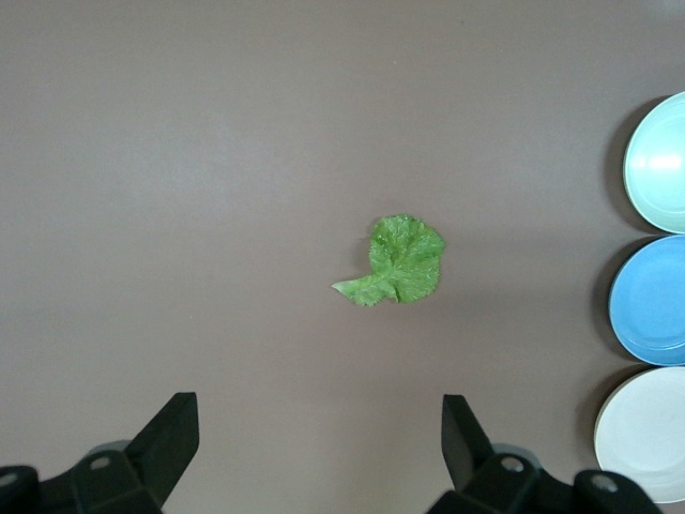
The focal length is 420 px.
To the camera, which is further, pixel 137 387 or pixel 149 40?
pixel 137 387

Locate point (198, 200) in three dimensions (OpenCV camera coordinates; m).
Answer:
(-0.212, -0.088, 0.596)

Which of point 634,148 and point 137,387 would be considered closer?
point 634,148

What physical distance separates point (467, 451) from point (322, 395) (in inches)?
21.67

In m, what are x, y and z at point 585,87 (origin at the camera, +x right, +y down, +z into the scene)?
(0.339, -0.246, 0.581)

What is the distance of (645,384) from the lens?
0.628 meters

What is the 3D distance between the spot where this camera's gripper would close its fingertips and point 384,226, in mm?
448

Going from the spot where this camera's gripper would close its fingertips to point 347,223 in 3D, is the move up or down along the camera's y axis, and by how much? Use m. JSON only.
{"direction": "up", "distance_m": 0.118}

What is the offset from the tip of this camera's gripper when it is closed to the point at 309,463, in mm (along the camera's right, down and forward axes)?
(-47, 258, 492)

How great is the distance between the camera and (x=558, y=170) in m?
0.597

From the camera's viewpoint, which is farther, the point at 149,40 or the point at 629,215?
the point at 629,215

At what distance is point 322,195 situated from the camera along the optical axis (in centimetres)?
59.7

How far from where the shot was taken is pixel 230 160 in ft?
1.930

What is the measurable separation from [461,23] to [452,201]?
0.244 metres

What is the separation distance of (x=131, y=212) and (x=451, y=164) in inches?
18.36

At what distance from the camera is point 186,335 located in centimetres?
62.4

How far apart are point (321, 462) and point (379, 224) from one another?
0.386 meters

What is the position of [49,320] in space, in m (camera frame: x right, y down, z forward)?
(-0.445, 0.089, 0.618)

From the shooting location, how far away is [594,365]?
0.639 m

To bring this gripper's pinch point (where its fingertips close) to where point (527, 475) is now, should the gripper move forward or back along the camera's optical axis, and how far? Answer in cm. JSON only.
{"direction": "back", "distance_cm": 6.4}

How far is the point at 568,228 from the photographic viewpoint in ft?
1.998

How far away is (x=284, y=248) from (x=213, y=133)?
190 millimetres

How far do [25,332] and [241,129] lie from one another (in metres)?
0.448

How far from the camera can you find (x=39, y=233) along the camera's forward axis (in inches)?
23.60

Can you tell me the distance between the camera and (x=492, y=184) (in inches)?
23.58
